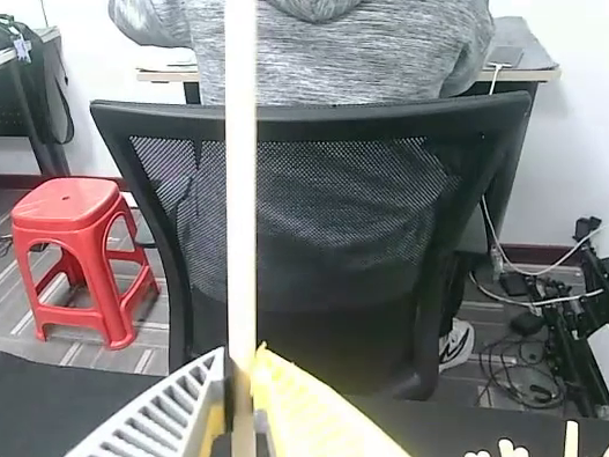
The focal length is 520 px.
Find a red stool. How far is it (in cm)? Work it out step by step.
Position in the image: (69, 213)
Edges: (63, 179), (104, 337)
Apparent span = √((104 − 63)² + (337 − 179)²) = 163 px
Physical span ≈ 53.4 cm
Depth = focal length × physical span / apparent span = 520 × 53.4 / 163 = 170.4 cm
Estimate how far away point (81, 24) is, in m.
1.98
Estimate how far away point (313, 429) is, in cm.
10.2
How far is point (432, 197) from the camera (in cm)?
65.5
